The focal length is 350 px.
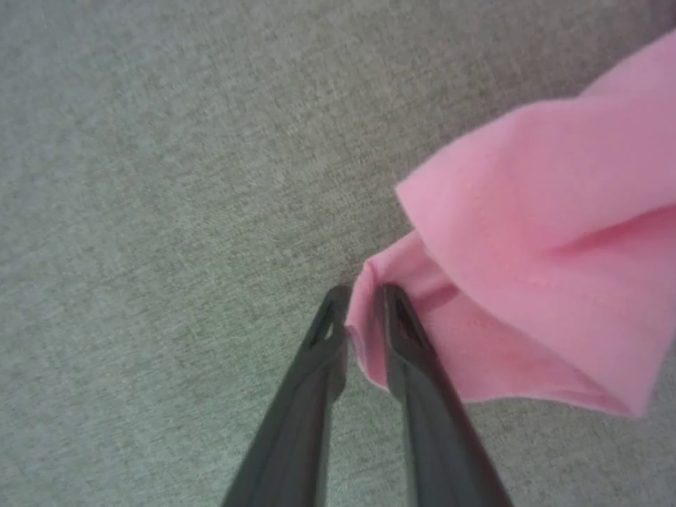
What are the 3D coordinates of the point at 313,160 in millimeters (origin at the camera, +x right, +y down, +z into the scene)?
(-7, -27, 101)

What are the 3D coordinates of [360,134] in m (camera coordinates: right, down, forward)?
(0.006, -0.034, 0.098)

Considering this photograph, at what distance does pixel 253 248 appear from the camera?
0.345 ft

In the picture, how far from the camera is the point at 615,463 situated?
0.096 metres

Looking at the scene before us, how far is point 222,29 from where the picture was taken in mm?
106

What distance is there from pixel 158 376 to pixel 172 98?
3.37 inches

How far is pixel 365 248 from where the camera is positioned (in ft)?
0.326

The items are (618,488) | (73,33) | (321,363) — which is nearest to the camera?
(321,363)

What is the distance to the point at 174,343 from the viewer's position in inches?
4.45

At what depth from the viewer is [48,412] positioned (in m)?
0.125

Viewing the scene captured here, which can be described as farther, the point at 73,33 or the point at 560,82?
the point at 73,33

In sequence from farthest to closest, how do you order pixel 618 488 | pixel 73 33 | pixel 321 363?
pixel 73 33 → pixel 618 488 → pixel 321 363

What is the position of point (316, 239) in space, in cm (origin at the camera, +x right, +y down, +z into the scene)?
(-0.6, -0.4, 10.2)

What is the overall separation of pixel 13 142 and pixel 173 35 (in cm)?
6.7

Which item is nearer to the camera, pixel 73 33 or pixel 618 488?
pixel 618 488

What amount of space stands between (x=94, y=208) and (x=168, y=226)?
27mm

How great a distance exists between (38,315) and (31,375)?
0.021m

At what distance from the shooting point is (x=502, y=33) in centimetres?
9.0

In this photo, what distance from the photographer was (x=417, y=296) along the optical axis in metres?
0.098

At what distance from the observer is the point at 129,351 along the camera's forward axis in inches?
4.58

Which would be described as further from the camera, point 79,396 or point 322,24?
point 79,396

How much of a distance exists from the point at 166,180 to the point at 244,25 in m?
0.052

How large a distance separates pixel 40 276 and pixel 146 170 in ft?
0.169
